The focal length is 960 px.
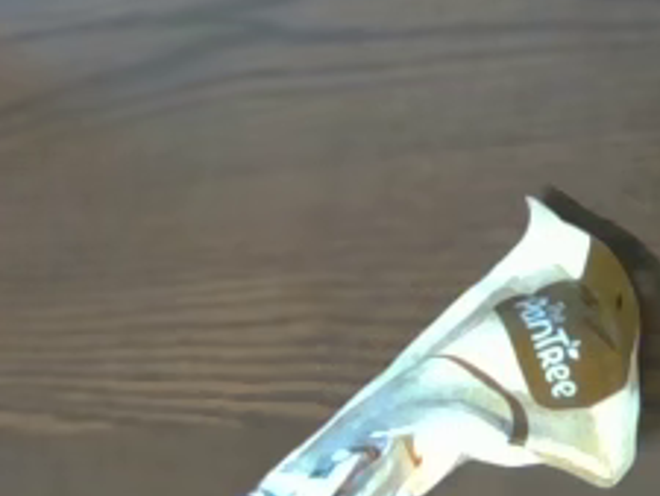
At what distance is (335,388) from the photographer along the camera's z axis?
476 mm

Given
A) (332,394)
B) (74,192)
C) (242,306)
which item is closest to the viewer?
(332,394)

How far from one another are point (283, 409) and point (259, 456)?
25 millimetres

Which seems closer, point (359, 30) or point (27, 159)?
point (359, 30)

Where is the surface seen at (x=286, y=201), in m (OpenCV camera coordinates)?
(-0.021, -0.025, 0.542)

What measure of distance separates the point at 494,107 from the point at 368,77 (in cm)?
8.5

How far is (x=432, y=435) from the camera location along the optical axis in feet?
1.264

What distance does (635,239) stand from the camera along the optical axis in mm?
422

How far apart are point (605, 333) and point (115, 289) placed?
307 mm

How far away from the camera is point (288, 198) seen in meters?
0.542

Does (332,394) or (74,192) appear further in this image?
(74,192)

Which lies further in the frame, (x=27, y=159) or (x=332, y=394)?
(x=27, y=159)

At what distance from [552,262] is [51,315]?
0.313m

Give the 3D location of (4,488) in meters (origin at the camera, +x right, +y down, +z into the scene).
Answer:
(-0.172, 0.132, 0.565)

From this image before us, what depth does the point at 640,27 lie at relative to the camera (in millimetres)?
467

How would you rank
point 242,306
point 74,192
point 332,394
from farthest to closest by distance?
point 74,192, point 242,306, point 332,394

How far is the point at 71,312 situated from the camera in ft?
1.946

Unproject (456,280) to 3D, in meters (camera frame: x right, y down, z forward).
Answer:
(0.062, 0.016, 0.464)

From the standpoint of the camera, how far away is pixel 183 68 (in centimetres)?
63.0

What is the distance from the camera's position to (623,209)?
431 millimetres

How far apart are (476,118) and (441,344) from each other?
0.483 feet

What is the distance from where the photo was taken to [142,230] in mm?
590

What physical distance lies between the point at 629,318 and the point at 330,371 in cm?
16.2
